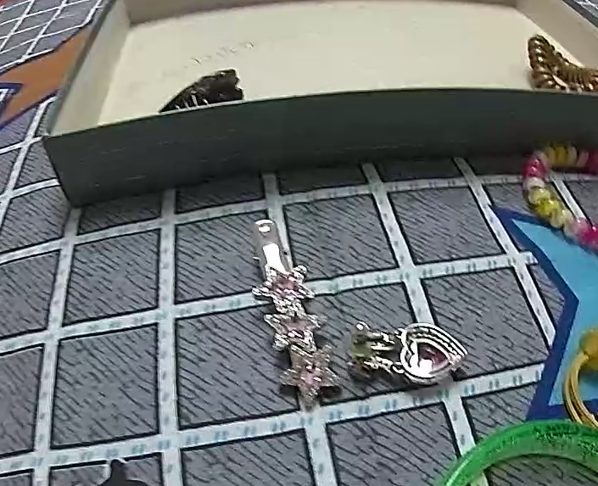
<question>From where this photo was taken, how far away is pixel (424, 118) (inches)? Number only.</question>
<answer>7.6</answer>
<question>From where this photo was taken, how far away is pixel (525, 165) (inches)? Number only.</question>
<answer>8.0</answer>
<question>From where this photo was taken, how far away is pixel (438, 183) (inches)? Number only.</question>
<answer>7.9</answer>
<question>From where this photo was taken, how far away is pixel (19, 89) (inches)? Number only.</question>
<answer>11.5</answer>
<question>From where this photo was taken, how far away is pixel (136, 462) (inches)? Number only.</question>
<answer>5.0</answer>
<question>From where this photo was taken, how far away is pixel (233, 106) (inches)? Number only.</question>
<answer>7.1</answer>
